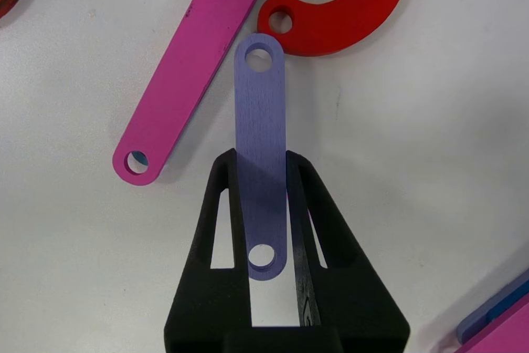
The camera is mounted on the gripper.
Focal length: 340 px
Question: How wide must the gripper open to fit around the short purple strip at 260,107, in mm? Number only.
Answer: 17

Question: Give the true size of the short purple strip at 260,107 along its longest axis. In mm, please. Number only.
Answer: 88

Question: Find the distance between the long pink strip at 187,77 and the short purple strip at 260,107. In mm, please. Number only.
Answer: 35

